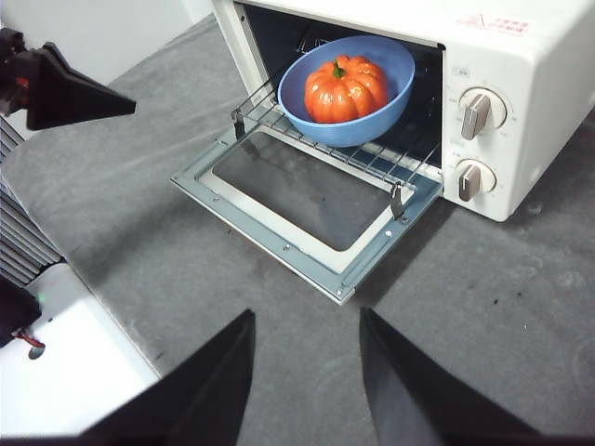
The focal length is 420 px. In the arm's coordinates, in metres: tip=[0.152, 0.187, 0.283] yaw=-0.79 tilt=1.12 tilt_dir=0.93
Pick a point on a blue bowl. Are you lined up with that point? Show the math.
Blue bowl: at (387, 53)
Spot straight below the gripper: below the picture
Offset right in the picture ~ 0.051 m
Offset up in the picture ~ 0.342 m
Picture right, in the arm's axes = (cos(yaw), sin(yaw)) = (cos(-0.79), sin(-0.79)) = (0.704, -0.710)
Picture up, in the arm's axes = (-sin(yaw), cos(yaw)) = (0.710, 0.704)
Move = offset right * picture right + offset up * picture up = 0.051 * (0.704, -0.710) + 0.342 * (0.710, 0.704) = (0.279, 0.205) m
Target = tip + move = (0.152, 0.187) + (0.279, 0.205) = (0.431, 0.392) m
Distance to move = sqrt(0.279**2 + 0.205**2) = 0.346 m
Lined up (within 0.02 m)? 0.346 >= 0.02, so no
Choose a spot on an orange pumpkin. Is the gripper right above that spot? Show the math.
Orange pumpkin: at (346, 88)
Spot straight below the gripper: below the picture
Offset right in the picture ~ 0.009 m
Offset up in the picture ~ 0.294 m
Picture right, in the arm's axes = (cos(yaw), sin(yaw)) = (cos(-0.79), sin(-0.79)) = (0.704, -0.710)
Picture up, in the arm's axes = (-sin(yaw), cos(yaw)) = (0.710, 0.704)
Move = offset right * picture right + offset up * picture up = 0.009 * (0.704, -0.710) + 0.294 * (0.710, 0.704) = (0.215, 0.201) m
Target = tip + move = (0.152, 0.187) + (0.215, 0.201) = (0.367, 0.388) m
Distance to move = sqrt(0.215**2 + 0.201**2) = 0.294 m
Lined up (within 0.02 m)? 0.294 >= 0.02, so no
